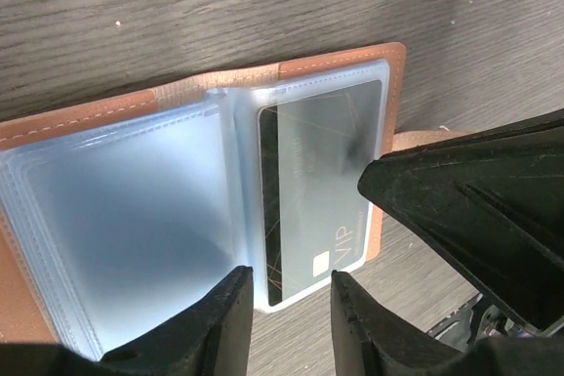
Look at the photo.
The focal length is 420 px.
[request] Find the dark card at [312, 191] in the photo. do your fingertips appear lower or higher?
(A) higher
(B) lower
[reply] B
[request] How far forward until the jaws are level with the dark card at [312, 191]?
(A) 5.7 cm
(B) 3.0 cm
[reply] B
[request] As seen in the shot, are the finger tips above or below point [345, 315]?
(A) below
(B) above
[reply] B
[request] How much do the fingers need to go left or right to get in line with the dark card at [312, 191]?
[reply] Right 0.9 cm
